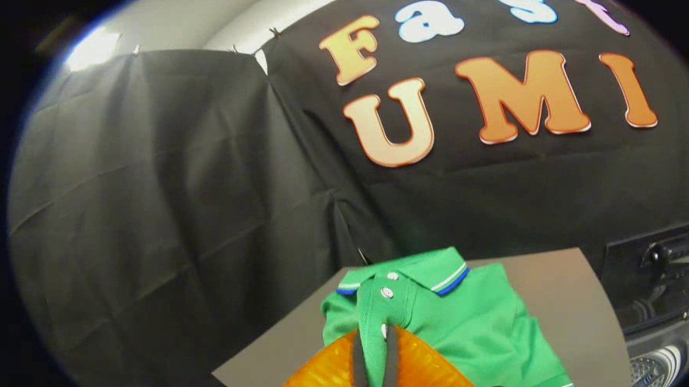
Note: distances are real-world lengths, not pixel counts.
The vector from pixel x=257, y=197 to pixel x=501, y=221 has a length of 0.84 m.
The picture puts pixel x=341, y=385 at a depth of 0.07 m.
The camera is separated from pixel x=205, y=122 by 0.73 m.
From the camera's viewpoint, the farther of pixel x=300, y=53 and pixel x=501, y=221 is pixel x=300, y=53.
